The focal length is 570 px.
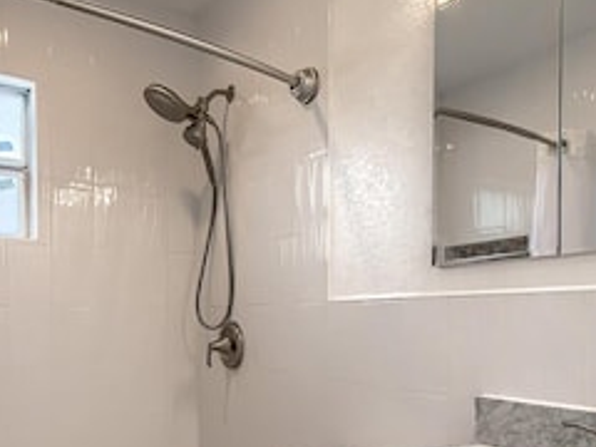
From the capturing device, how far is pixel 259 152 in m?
2.00

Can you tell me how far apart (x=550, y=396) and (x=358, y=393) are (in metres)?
0.54

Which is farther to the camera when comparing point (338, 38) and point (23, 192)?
point (23, 192)

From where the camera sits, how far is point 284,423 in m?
1.73

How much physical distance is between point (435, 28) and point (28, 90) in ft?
4.73

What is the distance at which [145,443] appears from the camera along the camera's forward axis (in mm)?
2087

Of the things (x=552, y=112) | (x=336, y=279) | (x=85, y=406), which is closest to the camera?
(x=552, y=112)

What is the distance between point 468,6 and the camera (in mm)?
1338

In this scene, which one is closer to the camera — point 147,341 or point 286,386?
point 286,386

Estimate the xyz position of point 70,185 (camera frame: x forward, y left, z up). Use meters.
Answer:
(2.05, 0.83, 0.12)

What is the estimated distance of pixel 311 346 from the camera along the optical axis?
5.45 ft

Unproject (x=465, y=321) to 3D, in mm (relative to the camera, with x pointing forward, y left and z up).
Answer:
(1217, -352, -220)

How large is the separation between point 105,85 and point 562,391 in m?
1.85

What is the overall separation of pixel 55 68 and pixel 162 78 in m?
0.41

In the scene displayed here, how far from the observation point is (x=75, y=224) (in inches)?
80.5

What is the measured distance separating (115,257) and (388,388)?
3.99ft

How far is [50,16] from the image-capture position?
2.09 metres

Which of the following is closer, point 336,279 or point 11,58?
point 336,279

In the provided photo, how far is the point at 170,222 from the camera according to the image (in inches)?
89.5

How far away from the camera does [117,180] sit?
2.17 meters

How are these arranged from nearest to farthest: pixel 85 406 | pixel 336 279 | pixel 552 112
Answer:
1. pixel 552 112
2. pixel 336 279
3. pixel 85 406

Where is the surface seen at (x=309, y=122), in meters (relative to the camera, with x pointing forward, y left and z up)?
(1.78, -0.03, 0.28)

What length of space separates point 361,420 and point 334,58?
3.32 ft
